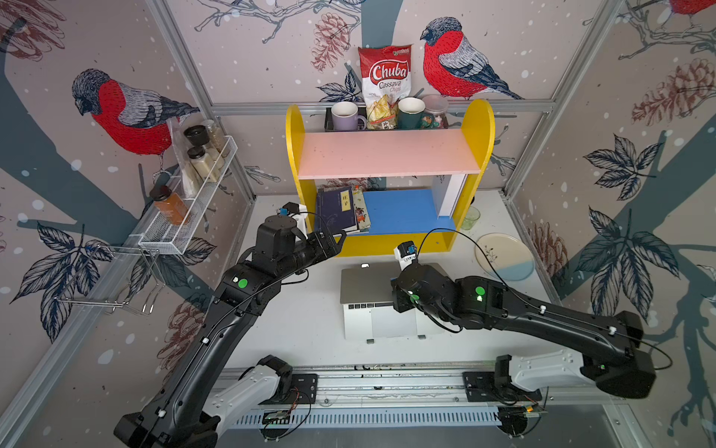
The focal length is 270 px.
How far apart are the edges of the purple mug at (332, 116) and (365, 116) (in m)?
0.101
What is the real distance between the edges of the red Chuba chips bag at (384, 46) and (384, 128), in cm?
23.2
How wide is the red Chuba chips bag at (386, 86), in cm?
17.3
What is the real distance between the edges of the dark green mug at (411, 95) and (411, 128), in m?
0.105
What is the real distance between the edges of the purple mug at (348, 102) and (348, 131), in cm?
9.4
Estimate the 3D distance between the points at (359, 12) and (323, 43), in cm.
13.5
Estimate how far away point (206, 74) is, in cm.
88.3
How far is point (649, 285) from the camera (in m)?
0.662
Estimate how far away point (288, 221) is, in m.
0.501
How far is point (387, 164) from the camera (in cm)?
74.0
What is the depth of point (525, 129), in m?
1.051
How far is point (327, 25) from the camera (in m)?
0.792
